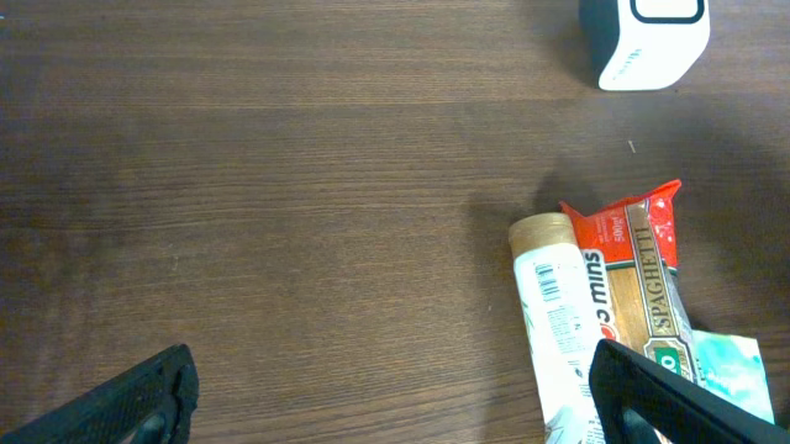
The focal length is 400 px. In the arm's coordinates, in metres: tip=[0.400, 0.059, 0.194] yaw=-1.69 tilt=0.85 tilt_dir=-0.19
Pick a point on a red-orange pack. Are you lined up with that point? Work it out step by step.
Red-orange pack: at (626, 239)
Spot straight below the gripper: (370, 379)
Offset right in the image ≈ 0.183 m
Offset up in the image ≈ 0.095 m
Image right, in the arm's axes = (cos(yaw), sin(yaw)) = (cos(-1.69), sin(-1.69)) = (-0.119, -0.993)
Image up, in the arm's axes = (-sin(yaw), cos(yaw)) = (0.993, -0.119)
Move = offset right × image right + offset up × image up = 0.183 × (-0.119, -0.993) + 0.095 × (0.993, -0.119) = (0.073, -0.193) m
New position = tip + move = (0.400, 0.059) + (0.073, -0.193) = (0.473, -0.134) m
Length of the move = √(0.073² + (-0.193)²) = 0.206 m
Lined up (within 0.02 m)? 0.206 ≥ 0.02, so no
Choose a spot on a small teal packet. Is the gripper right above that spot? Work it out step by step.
Small teal packet: at (728, 353)
Spot straight below the gripper: (370, 379)
Offset right in the image ≈ 0.258 m
Offset up in the image ≈ 0.018 m
Image right, in the arm's axes = (cos(yaw), sin(yaw)) = (cos(-1.69), sin(-1.69)) = (-0.119, -0.993)
Image up, in the arm's axes = (-sin(yaw), cos(yaw)) = (0.993, -0.119)
Move = offset right × image right + offset up × image up = 0.258 × (-0.119, -0.993) + 0.018 × (0.993, -0.119) = (-0.013, -0.258) m
New position = tip + move = (0.400, 0.059) + (-0.013, -0.258) = (0.387, -0.199) m
Length of the move = √((-0.013)² + (-0.258)²) = 0.258 m
Lined up (within 0.02 m)? 0.258 ≥ 0.02, so no
